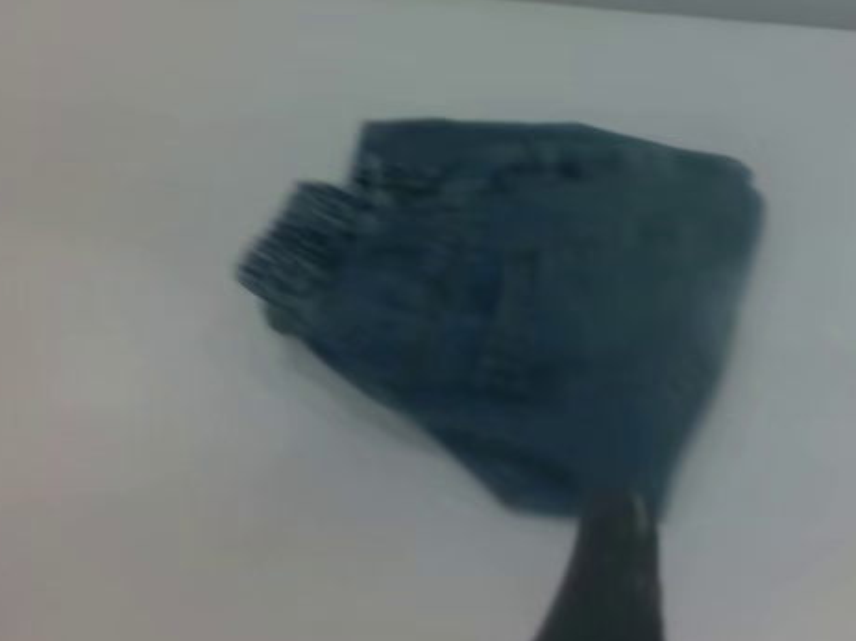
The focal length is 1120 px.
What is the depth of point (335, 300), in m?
0.638
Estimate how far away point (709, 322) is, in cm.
62.4
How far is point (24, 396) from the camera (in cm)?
70.3
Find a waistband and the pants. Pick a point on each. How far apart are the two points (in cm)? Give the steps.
Waistband: at (296, 253), depth ≈ 65.1 cm
Pants: at (535, 309), depth ≈ 62.8 cm
Gap across the image ≈ 14.1 cm
Depth gap = 65.1 − 62.8 = 2.3 cm
Distance = √(gap across the image² + depth gap²) = √(14.1² + 2.3²) = 14.3 cm
